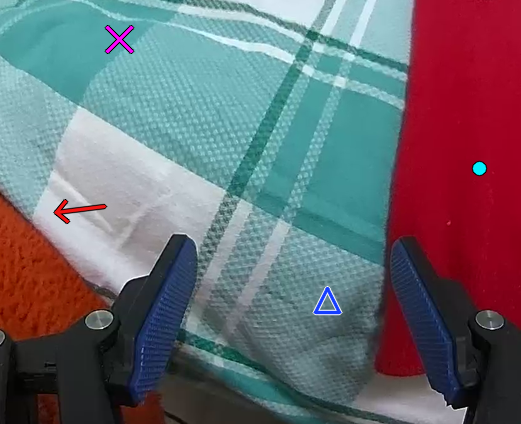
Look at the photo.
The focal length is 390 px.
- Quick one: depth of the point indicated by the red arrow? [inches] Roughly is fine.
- The depth is 6 in.
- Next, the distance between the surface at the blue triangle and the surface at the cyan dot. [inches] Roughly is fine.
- Looks like 4 in.
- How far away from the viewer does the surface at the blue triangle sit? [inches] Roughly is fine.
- Estimated at 6 in.
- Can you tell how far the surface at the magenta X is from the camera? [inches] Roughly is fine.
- 7 in from the camera.
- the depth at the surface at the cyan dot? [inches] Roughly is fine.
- About 6 in from the camera.
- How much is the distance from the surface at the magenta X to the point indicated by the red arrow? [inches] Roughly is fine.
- My estimate is 4 in.
